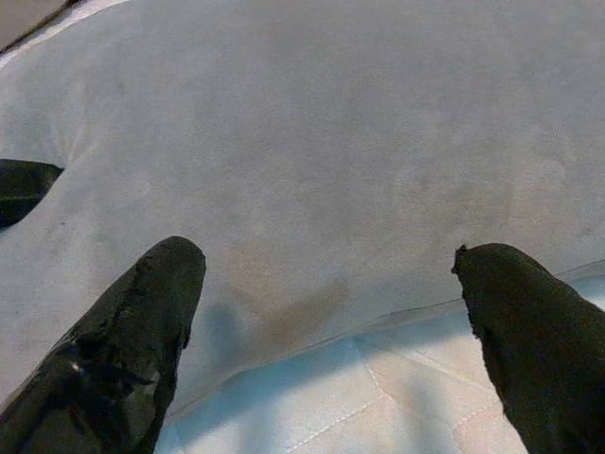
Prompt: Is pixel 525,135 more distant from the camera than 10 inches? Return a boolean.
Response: False

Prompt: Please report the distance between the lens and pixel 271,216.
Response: Around 6.1 inches.

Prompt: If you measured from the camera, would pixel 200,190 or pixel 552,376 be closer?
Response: Pixel 552,376.

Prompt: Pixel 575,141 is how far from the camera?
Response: Around 6.4 inches.

